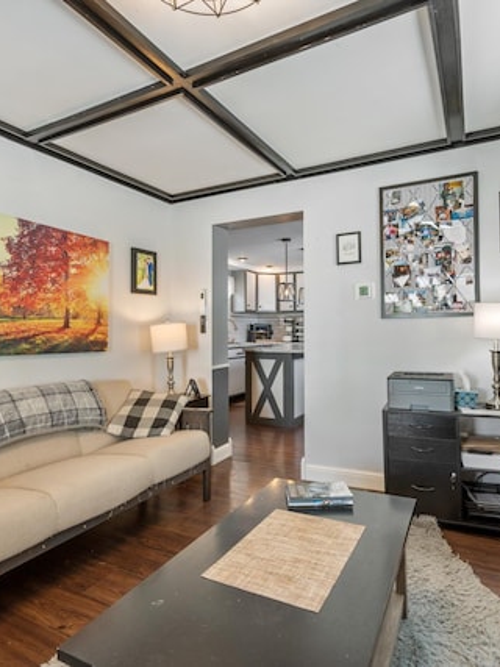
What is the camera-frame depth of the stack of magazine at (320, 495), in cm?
171.6
